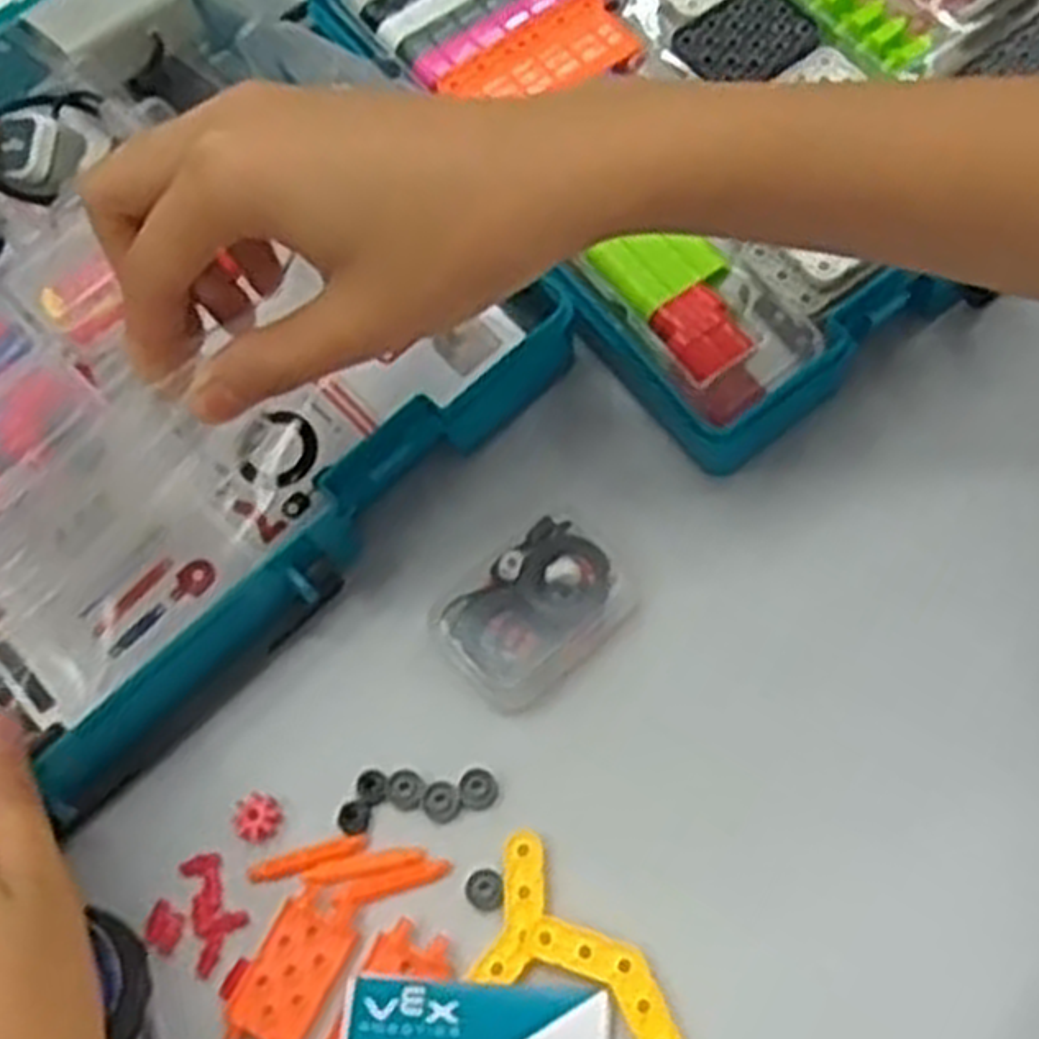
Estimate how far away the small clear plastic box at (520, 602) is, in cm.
44.4
